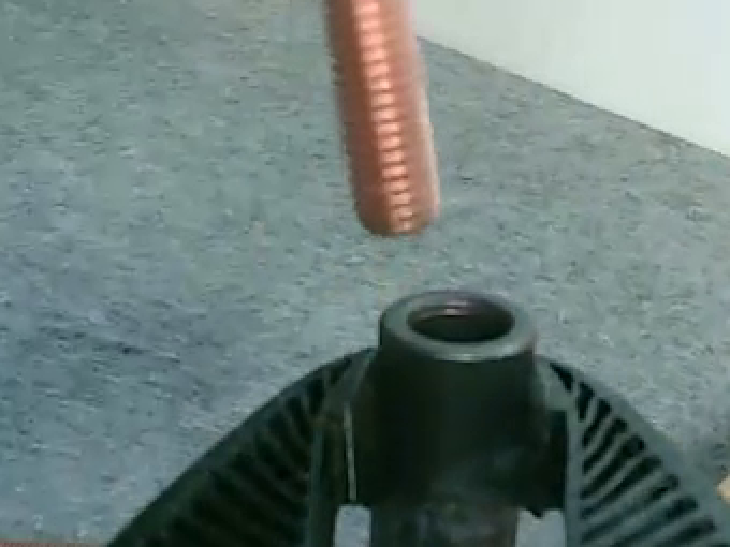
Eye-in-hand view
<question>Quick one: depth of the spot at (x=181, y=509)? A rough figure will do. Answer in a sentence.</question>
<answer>The range from the camera to the spot at (x=181, y=509) is 4in.</answer>
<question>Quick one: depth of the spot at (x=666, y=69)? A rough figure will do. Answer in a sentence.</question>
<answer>The range from the camera to the spot at (x=666, y=69) is 20in.</answer>
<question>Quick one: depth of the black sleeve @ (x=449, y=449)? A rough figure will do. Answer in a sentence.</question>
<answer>The range from the camera to the black sleeve @ (x=449, y=449) is 4in.</answer>
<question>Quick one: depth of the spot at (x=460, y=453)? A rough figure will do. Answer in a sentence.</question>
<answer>The range from the camera to the spot at (x=460, y=453) is 4in.</answer>
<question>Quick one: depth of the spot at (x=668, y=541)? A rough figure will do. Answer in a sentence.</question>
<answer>The range from the camera to the spot at (x=668, y=541) is 4in.</answer>
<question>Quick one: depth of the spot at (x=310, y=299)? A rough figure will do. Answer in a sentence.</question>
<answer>The range from the camera to the spot at (x=310, y=299) is 15in.</answer>
